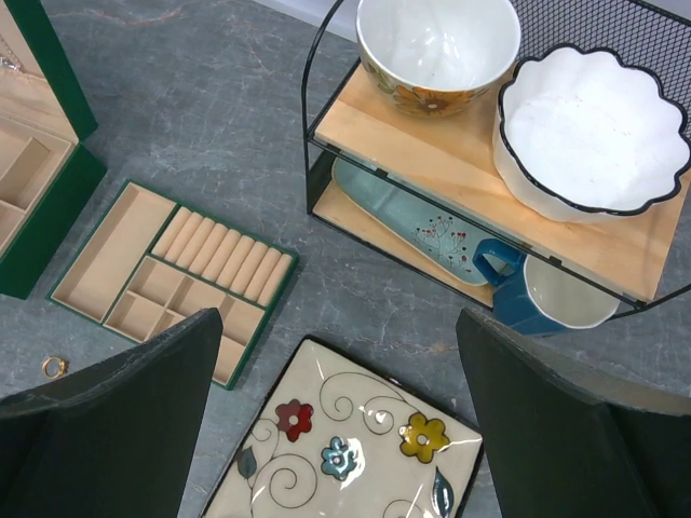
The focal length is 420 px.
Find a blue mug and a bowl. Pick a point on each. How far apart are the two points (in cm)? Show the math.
Blue mug: pixel (538, 299), depth ≈ 34.7 cm
Bowl: pixel (433, 56), depth ≈ 34.4 cm
Gap across the image ≈ 21.7 cm
Depth gap = 34.7 − 34.4 = 0.3 cm
Distance = √(gap across the image² + depth gap²) = √(21.7² + 0.3²) = 21.7 cm
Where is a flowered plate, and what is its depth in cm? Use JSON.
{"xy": [341, 445], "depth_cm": 41.3}
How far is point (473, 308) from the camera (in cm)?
47.2
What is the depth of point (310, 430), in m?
0.41
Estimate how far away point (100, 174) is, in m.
0.49
